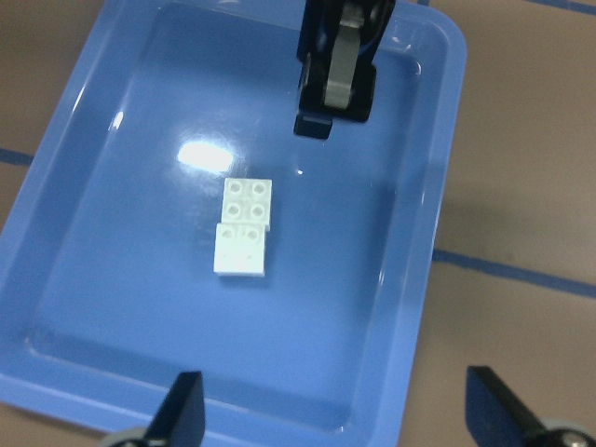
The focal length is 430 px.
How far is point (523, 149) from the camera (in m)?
0.33
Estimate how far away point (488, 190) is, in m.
0.32
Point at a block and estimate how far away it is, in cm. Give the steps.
Pixel: (238, 256)
Opposite edges: (238, 275), (240, 223)
Span in the image = sqrt((240 - 238)^2 + (275 - 223)^2) = 52 px
True span: about 3.3 cm
Distance from the camera = focal length * true span / span in the image = 430 * 3.3 / 52 = 27.3 cm
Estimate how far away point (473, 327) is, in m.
0.29
